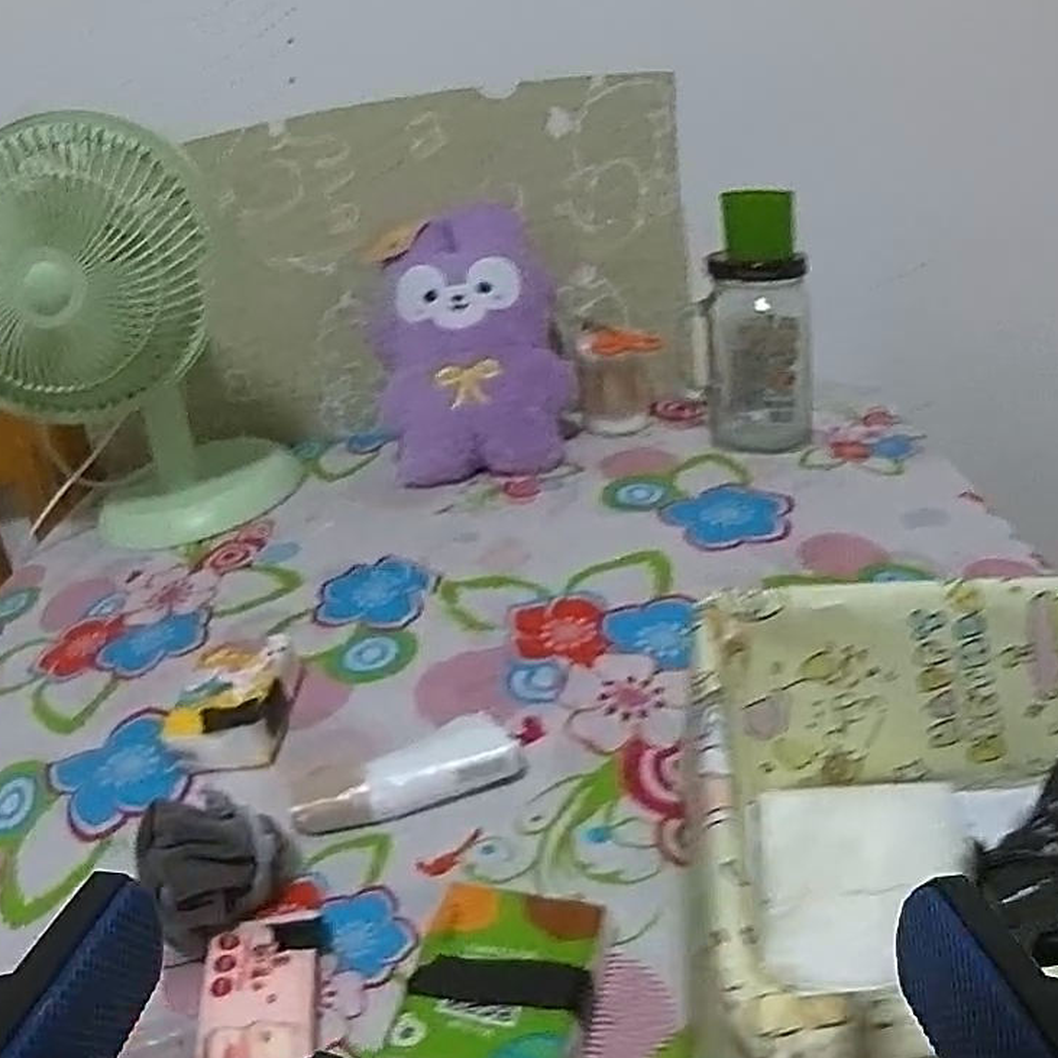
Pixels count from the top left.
To get the green tissue pack over to the purple plush, would it have to move closer to the camera or farther from the camera? Return JSON.

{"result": "farther"}

Is the purple plush narrow enough to fit between fingers that open to 0.05 meters? Return JSON.

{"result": false}

For a robot that picked up the grey sock located at 209,861, which way would it carry it to reach the green tissue pack, left or right in the frame? Return JSON.

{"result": "right"}

which direction does the grey sock located at 209,861 need to be dragged to reach the purple plush, right or left? Return JSON.

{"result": "right"}

To get the grey sock located at 209,861 over to the purple plush, would it have to move closer to the camera or farther from the camera? Return JSON.

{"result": "farther"}

To reach the purple plush in this image, which way should the grey sock located at 209,861 go vertically? Return JSON.

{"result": "up"}

Does moving the black sock located at 1055,845 to where the purple plush is mean moving it farther from the camera or closer to the camera? Return JSON.

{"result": "farther"}

